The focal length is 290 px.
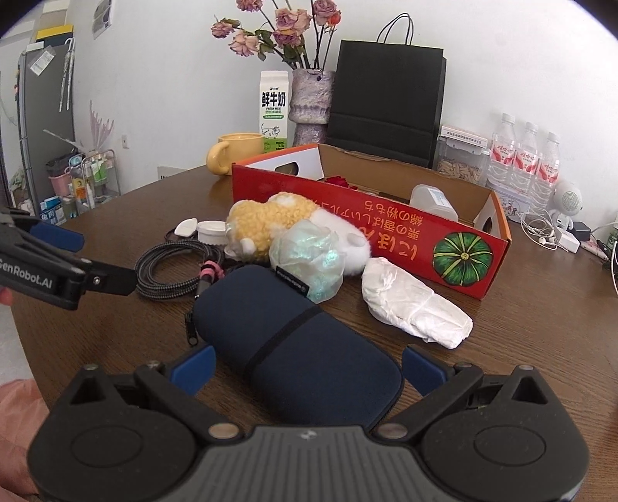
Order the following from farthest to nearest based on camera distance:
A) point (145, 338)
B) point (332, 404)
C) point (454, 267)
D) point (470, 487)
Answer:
point (454, 267) > point (145, 338) > point (332, 404) > point (470, 487)

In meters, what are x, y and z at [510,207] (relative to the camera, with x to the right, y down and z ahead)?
(0.416, -0.147, 0.477)

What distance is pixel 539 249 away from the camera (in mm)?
389

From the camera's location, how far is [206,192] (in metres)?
0.44

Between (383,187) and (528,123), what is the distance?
422 millimetres

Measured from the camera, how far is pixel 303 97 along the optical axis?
60.4 cm

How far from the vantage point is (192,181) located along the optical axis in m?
0.50

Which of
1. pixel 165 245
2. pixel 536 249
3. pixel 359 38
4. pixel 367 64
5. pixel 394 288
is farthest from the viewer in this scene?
pixel 359 38

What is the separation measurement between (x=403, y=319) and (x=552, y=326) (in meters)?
0.20

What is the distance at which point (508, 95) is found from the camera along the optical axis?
0.45 meters

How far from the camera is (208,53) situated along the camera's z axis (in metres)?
0.78

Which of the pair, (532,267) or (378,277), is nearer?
(378,277)

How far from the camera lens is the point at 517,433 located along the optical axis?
45mm

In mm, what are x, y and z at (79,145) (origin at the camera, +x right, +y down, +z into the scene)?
(-2004, -1158, 1687)

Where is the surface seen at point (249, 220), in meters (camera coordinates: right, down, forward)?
(-0.050, -0.049, 0.234)

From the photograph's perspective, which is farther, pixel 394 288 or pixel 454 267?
pixel 454 267

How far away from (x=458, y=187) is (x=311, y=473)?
469 mm

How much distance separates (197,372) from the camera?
10.4cm

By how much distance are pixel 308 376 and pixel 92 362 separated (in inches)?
6.42

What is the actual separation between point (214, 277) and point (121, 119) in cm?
169.9

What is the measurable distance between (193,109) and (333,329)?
1.16m

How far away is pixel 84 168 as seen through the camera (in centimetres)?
123.4
